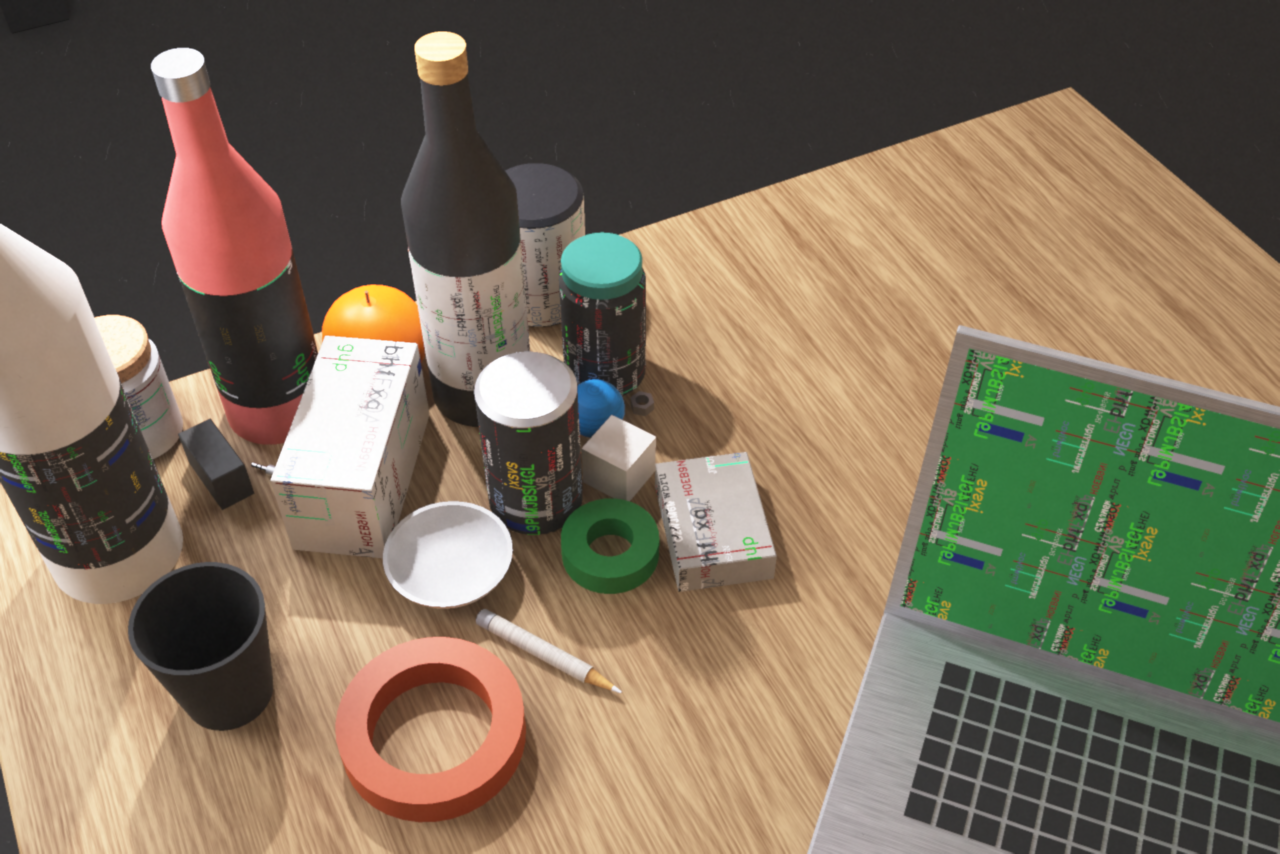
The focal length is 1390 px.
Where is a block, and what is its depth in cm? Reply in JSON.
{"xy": [216, 463], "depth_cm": 96.0}
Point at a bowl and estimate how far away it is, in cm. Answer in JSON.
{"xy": [447, 554], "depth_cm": 94.5}
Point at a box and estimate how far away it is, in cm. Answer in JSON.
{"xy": [352, 447], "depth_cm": 91.3}
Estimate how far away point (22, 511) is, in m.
0.859
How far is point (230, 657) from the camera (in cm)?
79.7
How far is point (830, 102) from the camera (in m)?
2.562
